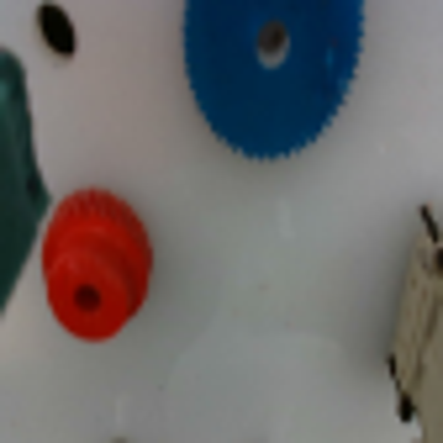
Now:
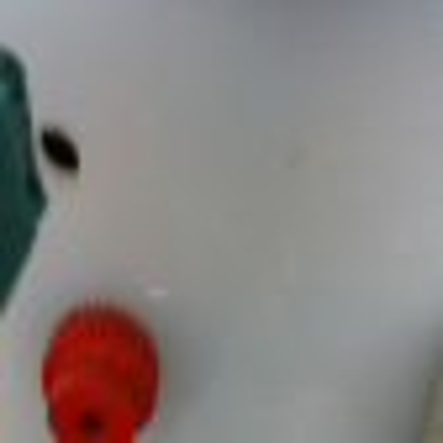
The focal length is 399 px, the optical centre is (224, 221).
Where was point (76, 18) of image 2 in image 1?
out of view
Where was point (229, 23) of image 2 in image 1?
out of view
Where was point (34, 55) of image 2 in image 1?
out of view
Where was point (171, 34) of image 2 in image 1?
out of view
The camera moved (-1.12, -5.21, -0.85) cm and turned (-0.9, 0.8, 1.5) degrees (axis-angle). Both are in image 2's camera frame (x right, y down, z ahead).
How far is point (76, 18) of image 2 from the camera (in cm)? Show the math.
Match in image 1: out of view, so can't triangulate
Depth by eye ≈ 23.4 cm
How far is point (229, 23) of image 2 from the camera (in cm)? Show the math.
Match in image 1: out of view, so can't triangulate
Depth by eye ≈ 23.3 cm
